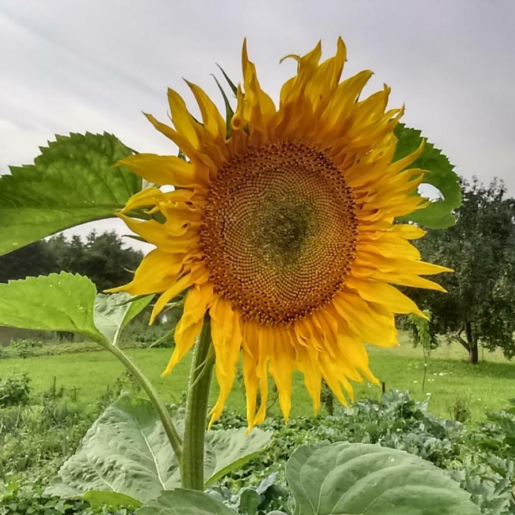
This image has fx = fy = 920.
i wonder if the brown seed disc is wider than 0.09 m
yes
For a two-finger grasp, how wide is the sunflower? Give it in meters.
approximately 0.298 m
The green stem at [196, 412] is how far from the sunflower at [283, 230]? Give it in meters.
approximately 0.169 m
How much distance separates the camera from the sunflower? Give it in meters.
approximately 0.776 m
